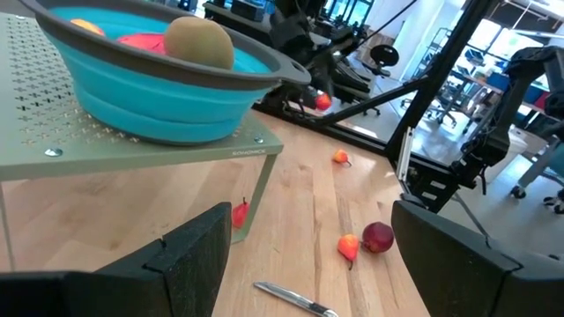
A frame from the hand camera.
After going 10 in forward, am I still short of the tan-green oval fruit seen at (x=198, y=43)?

no

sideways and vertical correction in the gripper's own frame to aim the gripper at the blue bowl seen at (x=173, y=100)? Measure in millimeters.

85 left, 29 up

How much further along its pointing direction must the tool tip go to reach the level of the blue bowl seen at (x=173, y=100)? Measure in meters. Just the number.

0.096

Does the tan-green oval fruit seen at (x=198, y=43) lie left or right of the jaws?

left

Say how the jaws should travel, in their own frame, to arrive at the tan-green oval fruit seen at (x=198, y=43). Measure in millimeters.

74 left, 66 up, 132 forward

